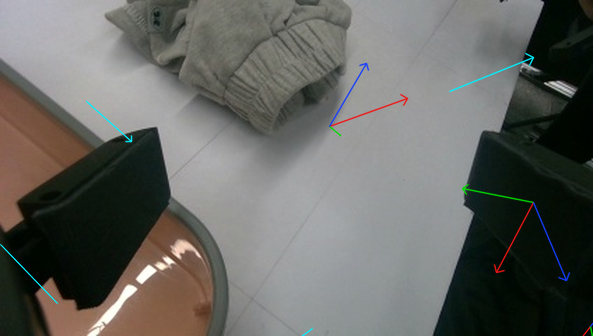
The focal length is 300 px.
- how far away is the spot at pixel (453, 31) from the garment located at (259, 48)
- 28.5cm
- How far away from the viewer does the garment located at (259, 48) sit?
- 20.0cm
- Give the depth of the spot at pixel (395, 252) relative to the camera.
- 21.5cm
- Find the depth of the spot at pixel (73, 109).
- 22.1cm
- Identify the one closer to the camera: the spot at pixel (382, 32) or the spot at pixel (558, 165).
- the spot at pixel (558, 165)
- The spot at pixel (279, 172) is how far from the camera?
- 22.8cm
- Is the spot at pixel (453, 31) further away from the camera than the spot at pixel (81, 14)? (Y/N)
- Y
